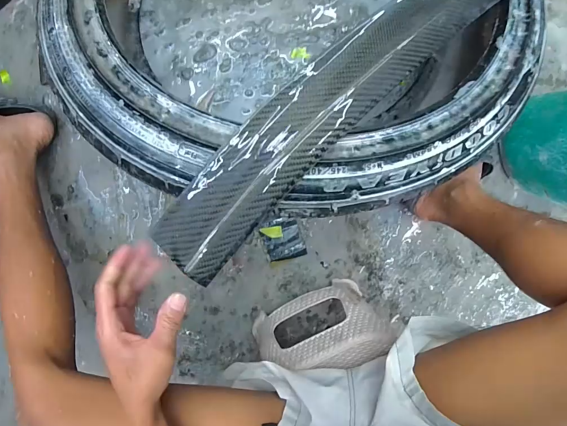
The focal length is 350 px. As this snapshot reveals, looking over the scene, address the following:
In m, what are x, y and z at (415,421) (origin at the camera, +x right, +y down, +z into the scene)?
(0.144, 0.235, 0.320)

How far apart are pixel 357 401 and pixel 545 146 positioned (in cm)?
51.7

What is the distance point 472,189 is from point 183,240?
0.41 m

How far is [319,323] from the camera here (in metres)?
0.63

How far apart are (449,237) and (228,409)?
53.0 centimetres

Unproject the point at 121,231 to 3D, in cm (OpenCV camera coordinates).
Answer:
(-28.3, 2.1, 55.8)

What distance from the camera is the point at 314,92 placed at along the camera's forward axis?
307 millimetres

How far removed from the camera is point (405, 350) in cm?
37.9

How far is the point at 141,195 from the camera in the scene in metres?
0.56

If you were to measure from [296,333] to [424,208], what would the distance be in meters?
0.33

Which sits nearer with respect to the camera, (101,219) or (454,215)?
(454,215)

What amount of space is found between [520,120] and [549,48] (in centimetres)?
29.6

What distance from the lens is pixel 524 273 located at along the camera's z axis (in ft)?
1.05

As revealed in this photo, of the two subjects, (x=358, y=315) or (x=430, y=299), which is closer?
(x=358, y=315)

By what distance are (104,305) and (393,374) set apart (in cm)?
33.0

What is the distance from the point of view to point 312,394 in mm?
369

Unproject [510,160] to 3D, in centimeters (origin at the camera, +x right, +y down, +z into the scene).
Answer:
(44.4, -12.3, 58.3)

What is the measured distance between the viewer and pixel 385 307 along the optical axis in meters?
0.65

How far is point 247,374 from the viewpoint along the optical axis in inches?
17.87

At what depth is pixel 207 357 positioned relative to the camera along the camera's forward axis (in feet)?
2.02
